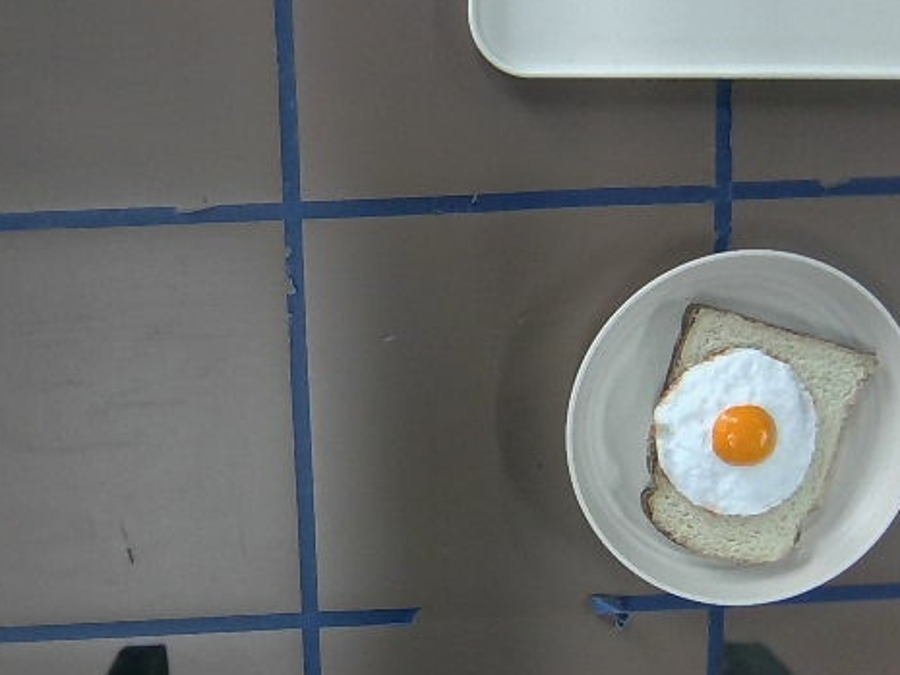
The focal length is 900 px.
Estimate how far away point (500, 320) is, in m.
0.509
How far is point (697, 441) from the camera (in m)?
0.490
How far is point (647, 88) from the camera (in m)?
0.493
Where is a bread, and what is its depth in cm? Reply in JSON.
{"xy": [831, 370], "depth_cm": 49.5}
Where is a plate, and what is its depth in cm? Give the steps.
Location: (782, 289)
Opposite edges: (616, 556), (873, 298)
Apparent span = sqrt((873 - 616)**2 + (556 - 298)**2) = 364 px
True span ~ 19.8 cm
Depth = focal length * true span / apparent span = 900 * 19.8 / 364 = 49.0 cm
